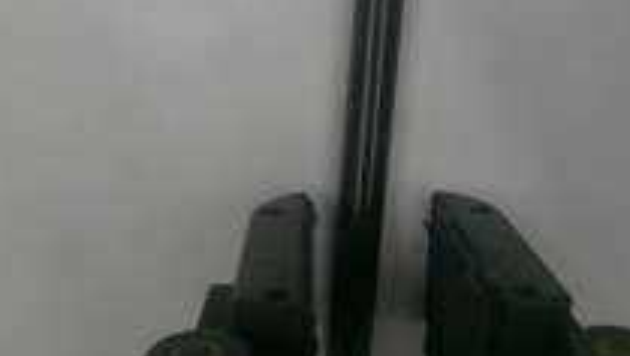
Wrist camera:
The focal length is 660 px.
Judging from the image, how far is pixel (498,327) from the slim black makeup brush near (369,70)? Measure in centimetres. Roughly is fine. Just the number. Answer: 5
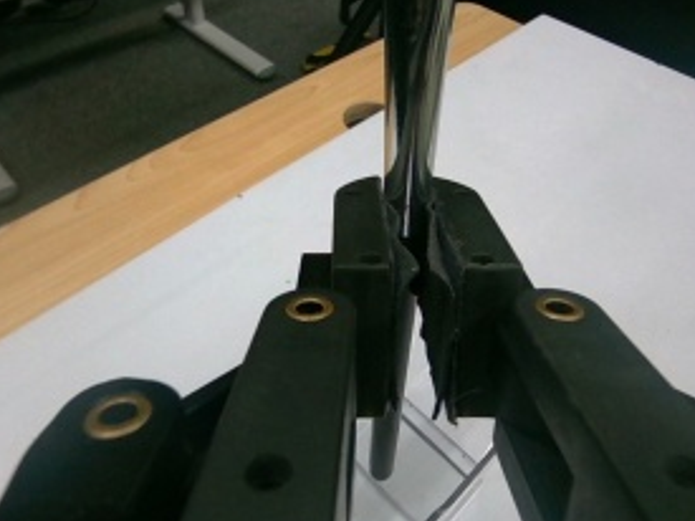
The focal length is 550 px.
Judging from the image, how far is the slim pen-like rod near (410,97) from pixel (392,211)? Measure in centimetres. Roughly is fine. Just the number. Answer: 2
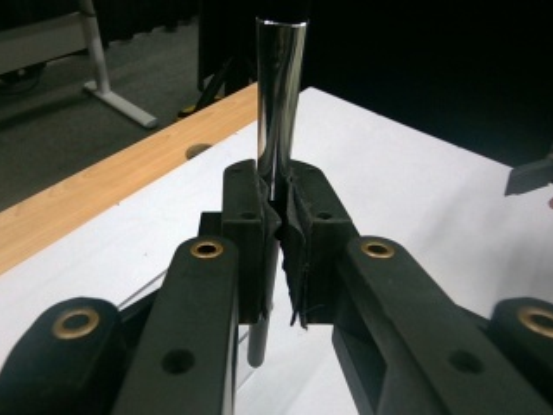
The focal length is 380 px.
Judging from the image, how far is the glossy pen near (279,95) from pixel (455,68)? Measure in centimetres. Roughly is fine. Just the number. Answer: 90
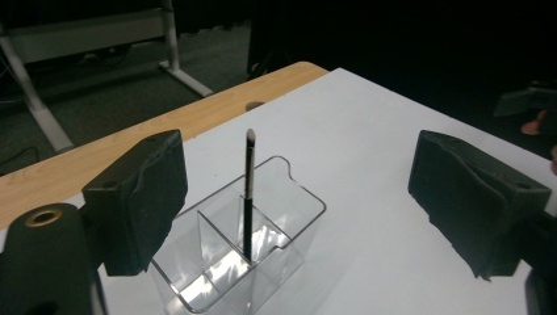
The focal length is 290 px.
Judging from the image, how far is the pen near (247,197) from pixel (117,292)? Measure in centimetres. Roughly is fine. Just the number. Answer: 14
